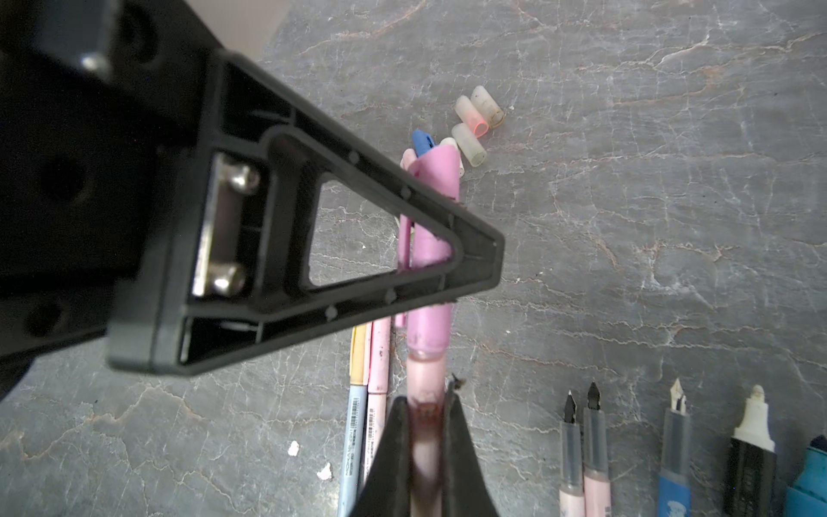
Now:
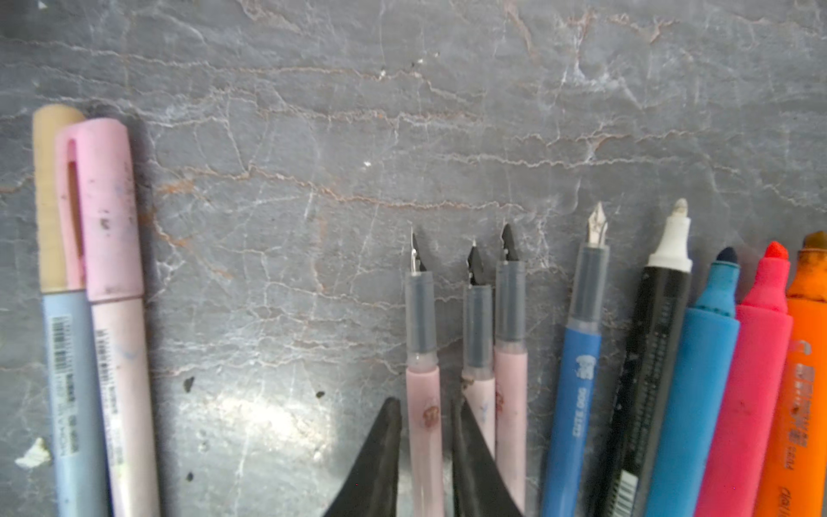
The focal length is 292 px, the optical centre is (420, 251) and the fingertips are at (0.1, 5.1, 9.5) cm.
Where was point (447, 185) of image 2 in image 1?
[559, 350]
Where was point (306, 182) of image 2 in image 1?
[472, 339]
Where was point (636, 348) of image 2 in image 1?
[728, 509]
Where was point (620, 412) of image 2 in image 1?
out of view
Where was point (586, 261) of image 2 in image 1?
[671, 423]
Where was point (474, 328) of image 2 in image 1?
[569, 455]
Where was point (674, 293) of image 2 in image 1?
[757, 466]
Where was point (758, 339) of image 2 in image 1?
out of view
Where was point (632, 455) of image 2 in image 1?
out of view
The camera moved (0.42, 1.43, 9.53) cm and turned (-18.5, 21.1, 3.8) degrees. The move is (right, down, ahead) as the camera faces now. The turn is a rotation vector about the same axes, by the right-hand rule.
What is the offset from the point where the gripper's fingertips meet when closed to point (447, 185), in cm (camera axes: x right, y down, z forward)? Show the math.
Match in image 1: (559, 350)
Lens distortion: small, but non-square pixels can throw off triangulation
Depth by eye ≈ 11.6 cm
Right of the camera = (x - centre x) * depth / focal length = (447 - 420) * 11.6 / 292 = 1.1 cm
Down from the camera = (y - centre y) * depth / focal length = (185 - 251) * 11.6 / 292 = -2.6 cm
Offset = (right, down, depth) - fingertips = (1.1, -2.6, 11.6) - (0.1, 5.1, 9.5) = (1.0, -7.7, 2.1) cm
Between the fingers? no
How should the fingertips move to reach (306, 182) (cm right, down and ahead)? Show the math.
Match in image 1: (472, 339)
Lens distortion: small
Corrected for the turn = (472, 339) rotated by (18.5, -21.1, -3.8) degrees = (365, 241)
Disparity in x = 365 - 306 = 59 px
Pixels from centre = 365 - 420 = -55 px
Depth = (focal length * move right - pixels from centre * move ahead) / disparity = (292 * 0.42 - (-55) * 9.53) / 59 = (122.64 - (-524.15)) / 59 = 646.79 / 59 = 11.0 cm
Right of the camera ≈ -4.3 cm
Down from the camera ≈ -2.4 cm
Offset = (right, down, depth) - fingertips = (-4.3, -2.4, 11.0) - (0.1, 5.1, 9.5) = (-4.4, -7.5, 1.5) cm
Between the fingers? no
